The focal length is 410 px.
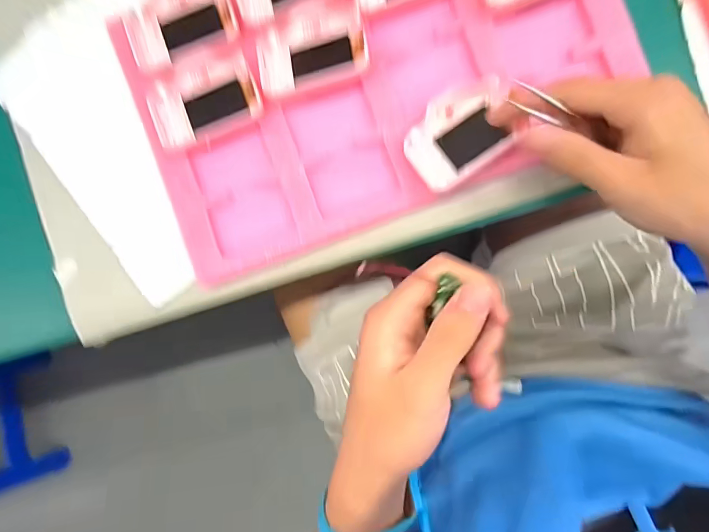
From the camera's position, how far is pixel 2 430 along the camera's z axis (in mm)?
1015

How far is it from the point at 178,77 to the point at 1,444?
113.1 cm

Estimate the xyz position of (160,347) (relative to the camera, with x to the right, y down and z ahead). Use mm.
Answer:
(-600, 252, 1310)

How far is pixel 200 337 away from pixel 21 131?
113.9cm

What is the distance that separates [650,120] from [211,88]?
11.95 inches

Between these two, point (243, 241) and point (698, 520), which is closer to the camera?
point (698, 520)

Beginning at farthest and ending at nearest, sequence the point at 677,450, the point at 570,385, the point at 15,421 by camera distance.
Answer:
the point at 15,421, the point at 570,385, the point at 677,450

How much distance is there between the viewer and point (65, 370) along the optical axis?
1.124m

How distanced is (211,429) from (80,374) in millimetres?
461

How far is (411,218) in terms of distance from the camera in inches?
12.48

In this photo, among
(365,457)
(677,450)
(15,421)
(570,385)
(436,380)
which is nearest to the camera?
(436,380)

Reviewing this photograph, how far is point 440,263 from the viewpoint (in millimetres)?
227

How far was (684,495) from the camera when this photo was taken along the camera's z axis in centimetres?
23.4

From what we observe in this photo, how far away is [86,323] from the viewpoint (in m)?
0.364

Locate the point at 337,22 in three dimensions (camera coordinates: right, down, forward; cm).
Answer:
(-1.2, -18.5, 32.0)

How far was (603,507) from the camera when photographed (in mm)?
247

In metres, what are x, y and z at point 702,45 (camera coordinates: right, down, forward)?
(0.257, -0.163, 0.297)

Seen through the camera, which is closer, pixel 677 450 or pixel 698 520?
pixel 698 520

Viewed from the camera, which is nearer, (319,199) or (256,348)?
(319,199)

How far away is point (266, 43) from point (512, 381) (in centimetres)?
36.5

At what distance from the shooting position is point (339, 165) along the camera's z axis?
12.76 inches

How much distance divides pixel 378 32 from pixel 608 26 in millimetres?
168

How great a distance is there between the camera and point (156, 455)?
128.6 cm
